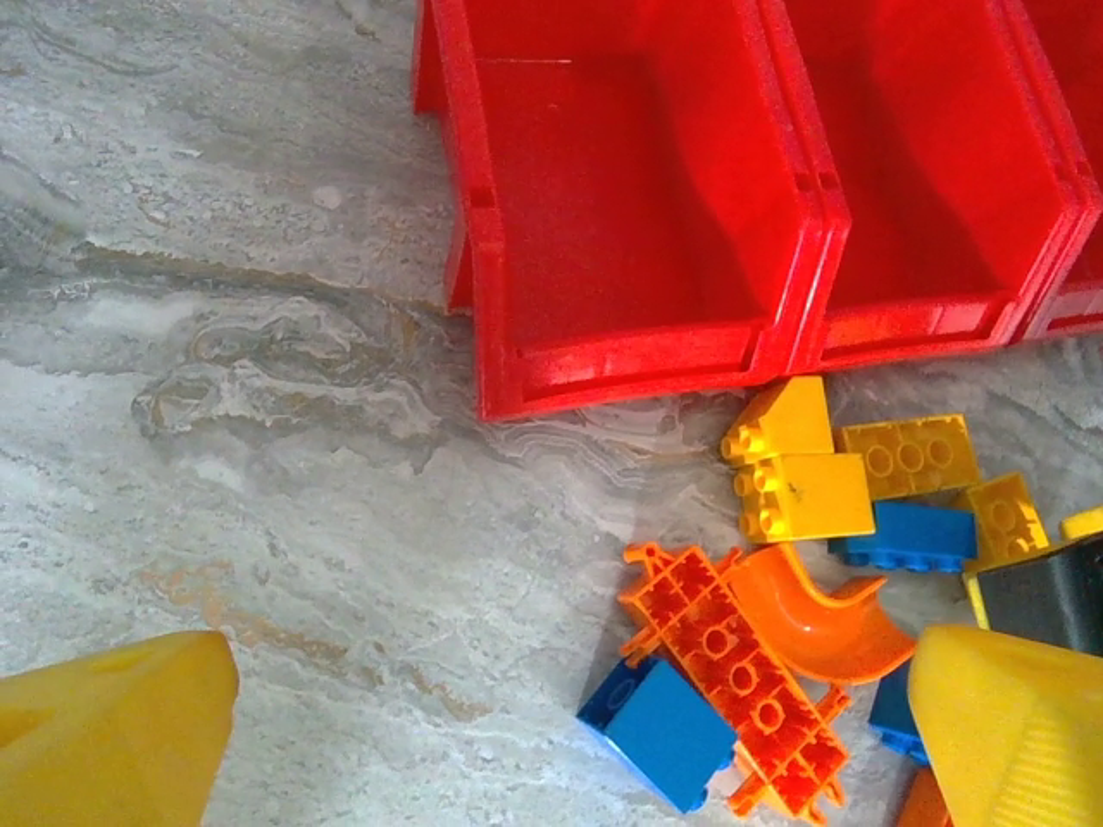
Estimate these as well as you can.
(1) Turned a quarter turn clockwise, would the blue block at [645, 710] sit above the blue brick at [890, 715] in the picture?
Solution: yes
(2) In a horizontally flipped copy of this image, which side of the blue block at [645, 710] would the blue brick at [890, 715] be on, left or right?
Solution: left
